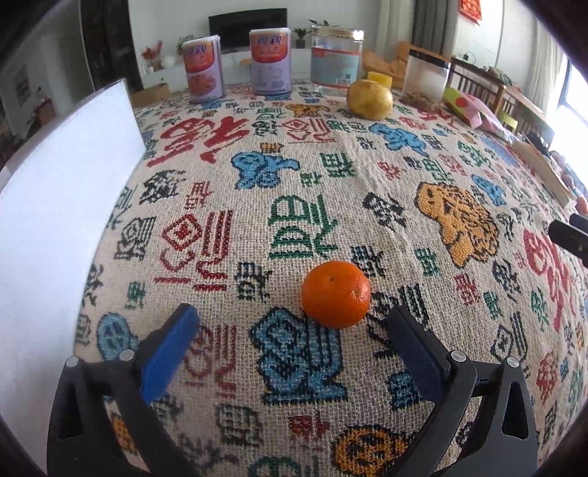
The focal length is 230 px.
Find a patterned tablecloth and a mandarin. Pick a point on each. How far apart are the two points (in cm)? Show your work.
Patterned tablecloth: at (257, 177), depth ≈ 17.9 cm
Mandarin: at (336, 293), depth ≈ 9.5 cm
Gap across the image ≈ 8.9 cm
Depth gap = 17.9 − 9.5 = 8.4 cm
Total distance = √(gap across the image² + depth gap²) = √(8.9² + 8.4²) = 12.2 cm
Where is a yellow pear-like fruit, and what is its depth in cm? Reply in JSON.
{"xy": [370, 100], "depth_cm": 22.9}
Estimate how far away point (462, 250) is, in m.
0.13
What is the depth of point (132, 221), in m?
0.15
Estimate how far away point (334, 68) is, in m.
0.28
